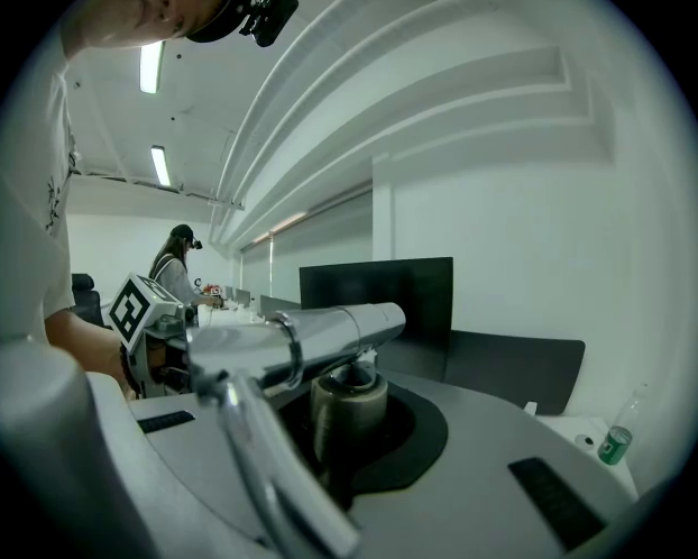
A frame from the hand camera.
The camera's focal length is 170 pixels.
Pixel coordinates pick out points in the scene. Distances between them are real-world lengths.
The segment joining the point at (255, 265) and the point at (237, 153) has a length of 1.81 meters.
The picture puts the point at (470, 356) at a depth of 0.43 meters.
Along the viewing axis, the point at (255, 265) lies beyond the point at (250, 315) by 0.98 meters.
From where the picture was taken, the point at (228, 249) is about 3.12 meters away.
